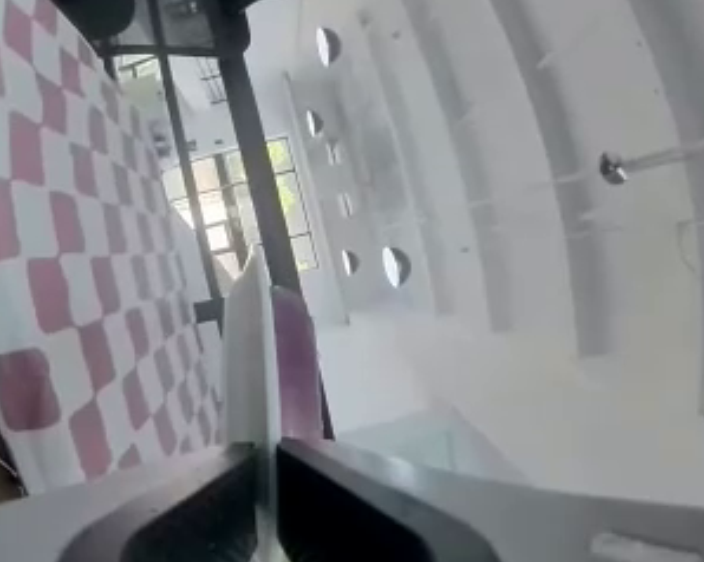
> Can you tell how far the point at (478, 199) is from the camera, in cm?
Roughly 477.1 cm from the viewpoint.
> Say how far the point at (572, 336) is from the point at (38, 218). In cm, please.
Best guess: 450.8 cm.
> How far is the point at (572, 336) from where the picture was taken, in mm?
Depth: 3799 mm.
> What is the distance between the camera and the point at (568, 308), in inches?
It's about 149.4 in away.
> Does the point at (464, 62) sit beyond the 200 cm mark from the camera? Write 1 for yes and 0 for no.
1
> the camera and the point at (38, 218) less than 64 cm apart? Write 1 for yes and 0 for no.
1
